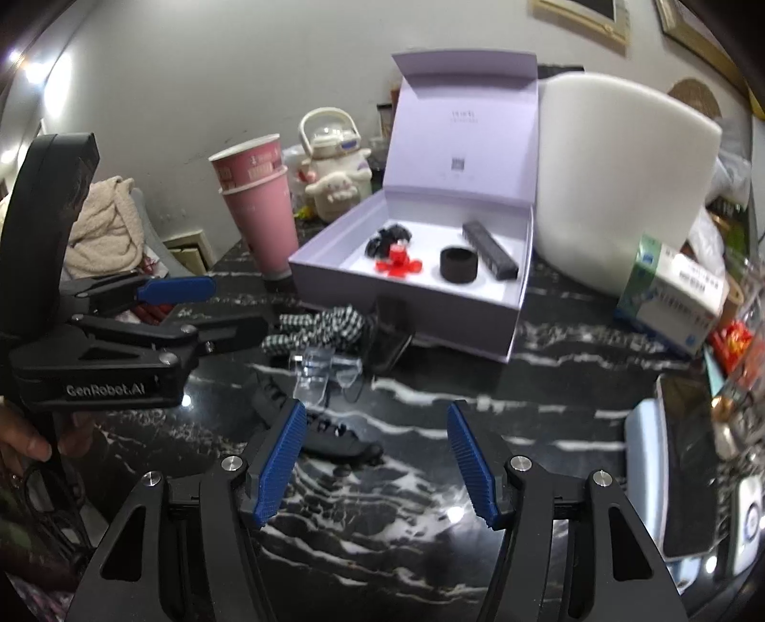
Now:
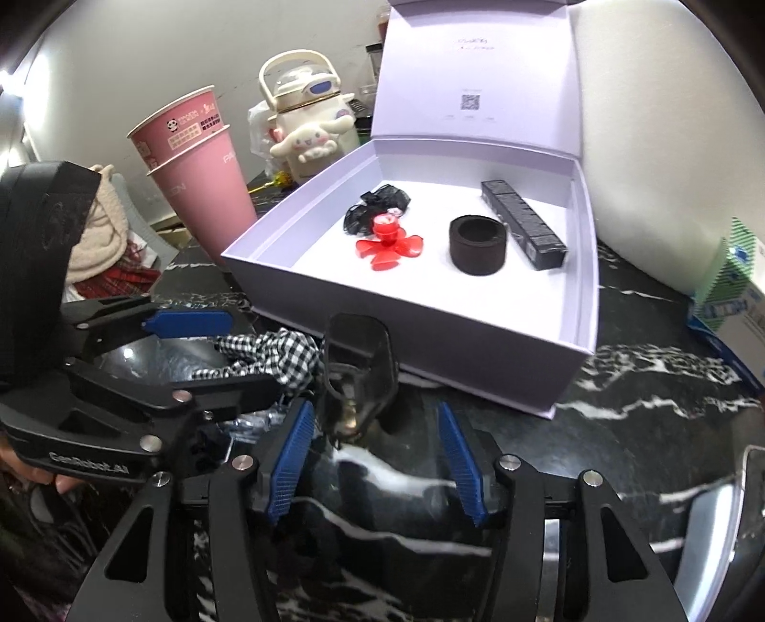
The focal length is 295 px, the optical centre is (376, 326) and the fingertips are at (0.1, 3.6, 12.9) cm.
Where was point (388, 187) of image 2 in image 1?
[397, 226]
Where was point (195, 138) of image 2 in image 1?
[268, 174]
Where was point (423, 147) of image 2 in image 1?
[422, 197]
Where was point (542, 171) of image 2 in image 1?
[506, 216]
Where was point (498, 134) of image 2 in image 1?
[476, 189]
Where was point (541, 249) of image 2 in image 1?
[501, 268]
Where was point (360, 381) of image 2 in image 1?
[392, 338]
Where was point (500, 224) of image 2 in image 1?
[474, 253]
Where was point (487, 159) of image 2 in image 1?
[467, 208]
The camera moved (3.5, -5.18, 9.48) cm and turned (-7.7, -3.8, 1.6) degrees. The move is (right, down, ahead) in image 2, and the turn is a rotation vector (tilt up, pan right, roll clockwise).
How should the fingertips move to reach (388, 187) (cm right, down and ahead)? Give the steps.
Match in image 1: (397, 226)
Lens distortion: small
Without the rotation = (397, 226) rotated by (7.7, 3.8, -1.6) degrees = (415, 178)
Disparity in x = 415 - 388 = 27 px
Pixels from centre = 415 - 376 = 39 px
Depth = (focal length * move right - pixels from centre * move ahead) / disparity = (295 * 3.5 - 39 * 9.48) / 27 = (1032.5 - 369.72) / 27 = 662.78 / 27 = 24.5 cm
Right of the camera ~ 1.1 cm
Down from the camera ~ -12.6 cm
Offset = (right, down, depth) - fingertips = (1.1, -12.6, 24.5) - (0.1, 3.6, 12.9) = (1.0, -16.2, 11.6) cm
Would closing now pinch that exact spot? no
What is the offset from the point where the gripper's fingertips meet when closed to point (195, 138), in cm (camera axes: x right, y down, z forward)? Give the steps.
Match in image 1: (268, 174)
Lens distortion: too large to triangulate
Depth by eye ~ 16.2 cm
Right of the camera ~ -14.1 cm
Down from the camera ~ -14.6 cm
Offset = (right, down, depth) - fingertips = (-14.1, -14.6, 16.2) - (0.1, 3.6, 12.9) = (-14.2, -18.2, 3.3) cm
Would closing now pinch that exact spot? no
